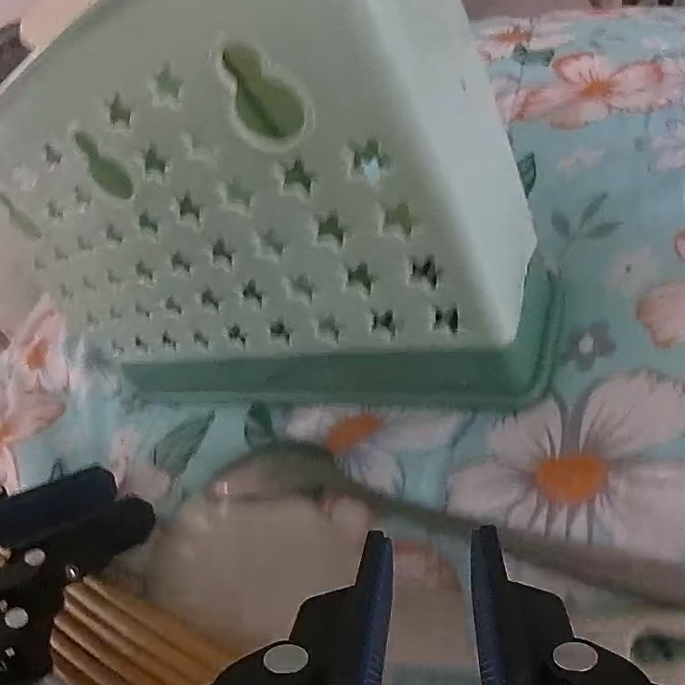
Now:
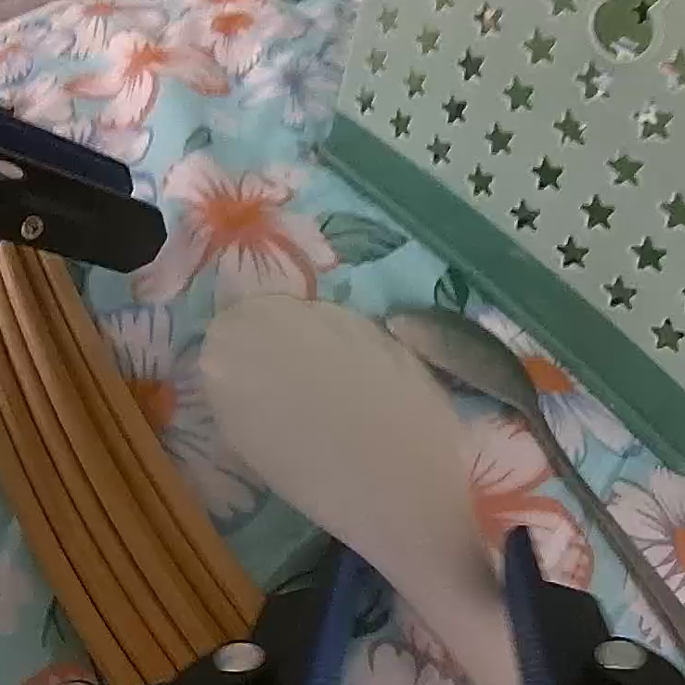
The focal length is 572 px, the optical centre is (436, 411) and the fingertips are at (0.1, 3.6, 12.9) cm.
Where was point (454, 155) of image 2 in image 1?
[175, 335]
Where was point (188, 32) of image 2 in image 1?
[19, 386]
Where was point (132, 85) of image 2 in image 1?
[6, 464]
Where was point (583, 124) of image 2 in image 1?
[177, 252]
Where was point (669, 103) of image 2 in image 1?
[177, 189]
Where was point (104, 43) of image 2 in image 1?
out of view
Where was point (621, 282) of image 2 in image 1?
[321, 319]
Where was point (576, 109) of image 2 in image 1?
[165, 247]
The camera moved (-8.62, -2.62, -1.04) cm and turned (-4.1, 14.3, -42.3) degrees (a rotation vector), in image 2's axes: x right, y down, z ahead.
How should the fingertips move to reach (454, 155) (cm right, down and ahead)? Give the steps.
Match in image 1: (175, 335)
Lens distortion: large, but it has little effect on this depth
Without the rotation = (175, 335) rotated by (4.1, -14.3, 42.3) degrees = (146, 44)
Shift in x = 146 - 454 = -308 px
Pixels from centre = 146 - 436 = -290 px
Depth = (focal length × move right - pixels from centre × move ahead) / shift = (572 × (-8.62) - (-290) × (-1.04)) / (-308) = (-4930.64 - 301.6) / (-308) = -5232.24 / (-308) = 17.0 cm
Right of the camera ≈ 0.6 cm
Down from the camera ≈ -8.2 cm
Offset = (right, down, depth) - fingertips = (0.6, -8.2, 17.0) - (0.1, 3.6, 12.9) = (0.5, -11.8, 4.1) cm
Between the fingers? no
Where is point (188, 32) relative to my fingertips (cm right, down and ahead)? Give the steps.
Match in image 1: (19, 386)
Lens distortion: too large to triangulate
Depth ≈ 18.6 cm
Right of the camera ≈ -10.5 cm
Down from the camera ≈ -16.1 cm
Offset = (right, down, depth) - fingertips = (-10.5, -16.1, 18.6) - (0.1, 3.6, 12.9) = (-10.6, -19.7, 5.7) cm
Between the fingers? no
